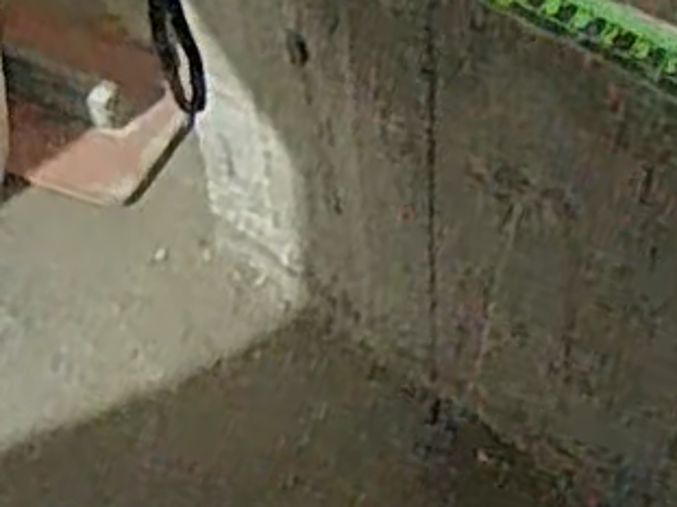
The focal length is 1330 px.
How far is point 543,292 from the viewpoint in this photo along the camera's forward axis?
61.3 centimetres

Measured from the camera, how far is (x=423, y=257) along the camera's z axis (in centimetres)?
65.2

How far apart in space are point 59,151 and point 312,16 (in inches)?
13.93

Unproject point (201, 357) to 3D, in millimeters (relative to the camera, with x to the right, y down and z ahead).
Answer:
(-80, 61, 773)

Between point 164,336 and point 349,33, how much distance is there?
290 millimetres

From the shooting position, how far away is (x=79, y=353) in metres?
0.785

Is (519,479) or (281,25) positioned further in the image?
(519,479)

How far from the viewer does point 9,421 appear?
758 millimetres

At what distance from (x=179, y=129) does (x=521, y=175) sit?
373 mm

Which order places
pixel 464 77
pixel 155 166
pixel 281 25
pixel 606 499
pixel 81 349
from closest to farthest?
pixel 464 77 < pixel 281 25 < pixel 606 499 < pixel 81 349 < pixel 155 166

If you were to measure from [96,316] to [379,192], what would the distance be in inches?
9.49

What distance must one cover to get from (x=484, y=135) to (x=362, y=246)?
15.2cm

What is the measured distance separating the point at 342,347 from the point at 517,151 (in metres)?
0.238

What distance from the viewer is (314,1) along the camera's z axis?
55.7 centimetres

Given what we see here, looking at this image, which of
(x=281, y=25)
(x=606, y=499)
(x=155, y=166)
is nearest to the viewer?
(x=281, y=25)

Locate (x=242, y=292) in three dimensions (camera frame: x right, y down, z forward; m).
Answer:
(-0.057, 0.023, 0.793)

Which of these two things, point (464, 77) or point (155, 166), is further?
point (155, 166)

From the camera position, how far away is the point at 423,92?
554 mm

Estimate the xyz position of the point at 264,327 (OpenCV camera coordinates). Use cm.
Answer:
(-4.3, 4.3, 77.7)

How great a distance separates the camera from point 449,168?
587 millimetres

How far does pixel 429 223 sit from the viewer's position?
63.0 centimetres

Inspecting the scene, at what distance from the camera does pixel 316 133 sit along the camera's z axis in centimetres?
63.9

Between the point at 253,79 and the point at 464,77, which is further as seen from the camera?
the point at 253,79
